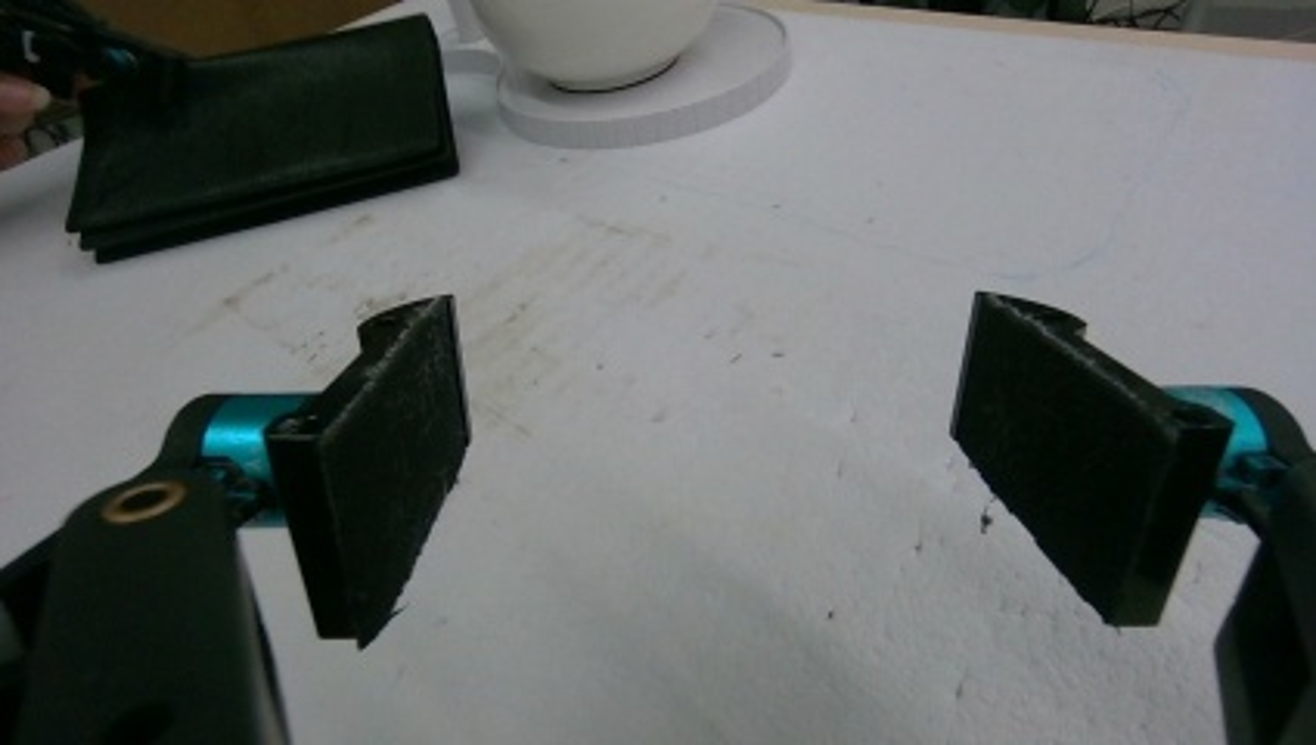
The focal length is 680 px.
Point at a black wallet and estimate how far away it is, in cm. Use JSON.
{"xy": [299, 128], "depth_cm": 33.7}
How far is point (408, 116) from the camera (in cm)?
33.5
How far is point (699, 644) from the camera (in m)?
0.153
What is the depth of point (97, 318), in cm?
29.5
